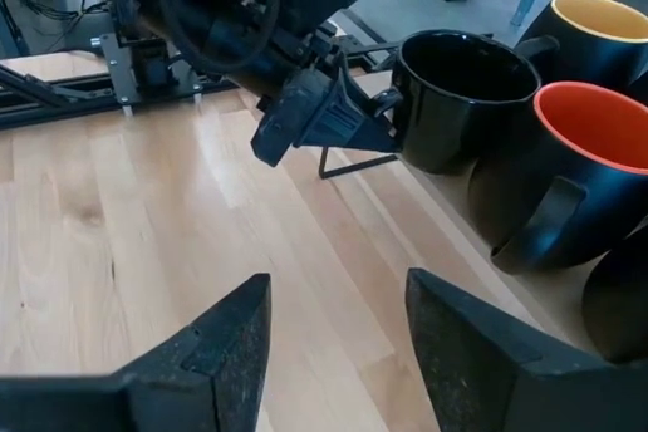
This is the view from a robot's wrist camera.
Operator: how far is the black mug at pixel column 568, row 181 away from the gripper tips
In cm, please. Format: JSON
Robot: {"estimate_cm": 19.3}
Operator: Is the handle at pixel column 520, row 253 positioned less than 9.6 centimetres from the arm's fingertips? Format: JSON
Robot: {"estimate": false}
